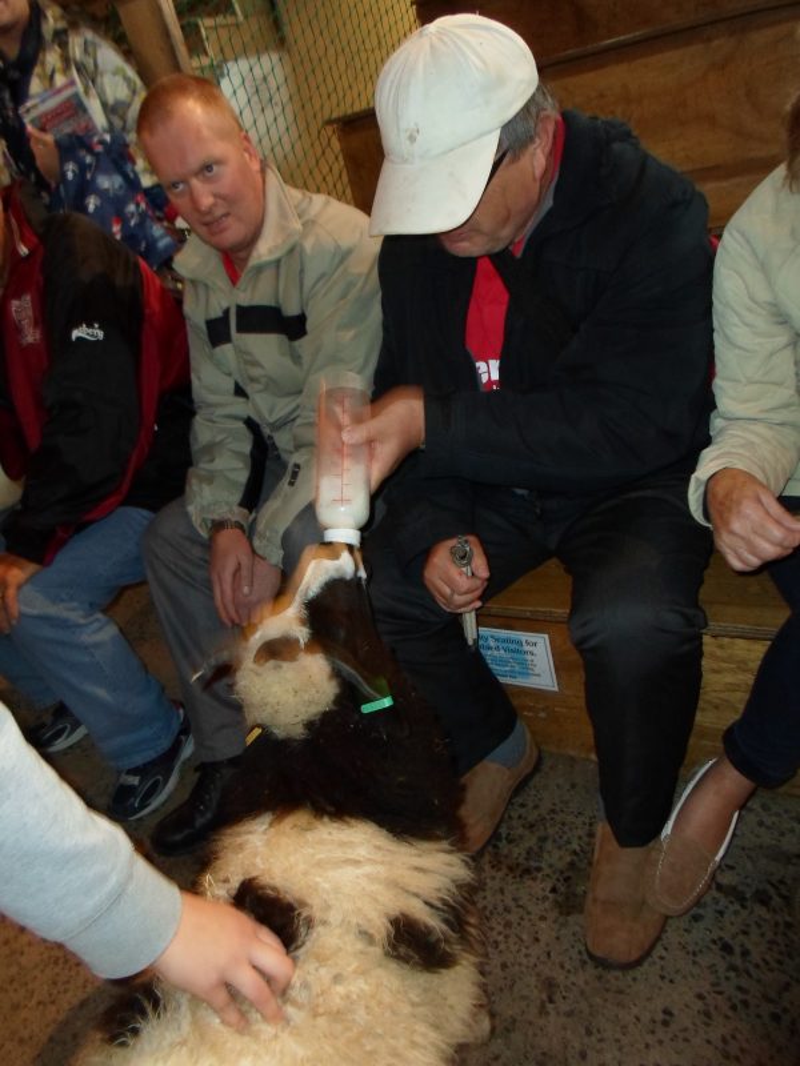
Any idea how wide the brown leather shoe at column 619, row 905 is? around 0.3 ft
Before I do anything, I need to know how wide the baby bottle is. around 0.2 ft
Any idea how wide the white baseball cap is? around 0.5 ft
